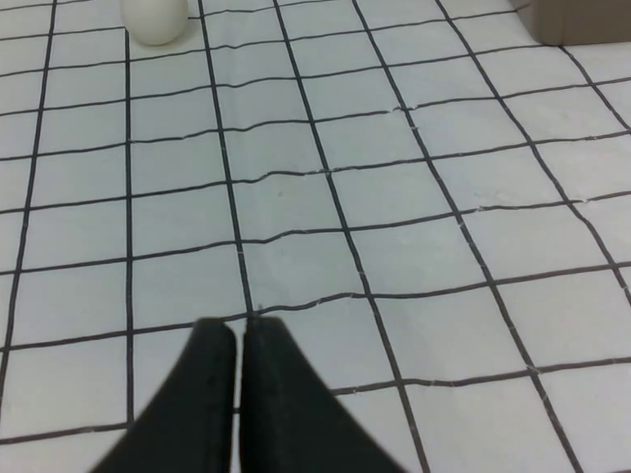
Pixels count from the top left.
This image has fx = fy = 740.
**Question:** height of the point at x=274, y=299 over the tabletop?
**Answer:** It's 0 mm up.

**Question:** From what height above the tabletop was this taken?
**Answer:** The camera is at 233 mm.

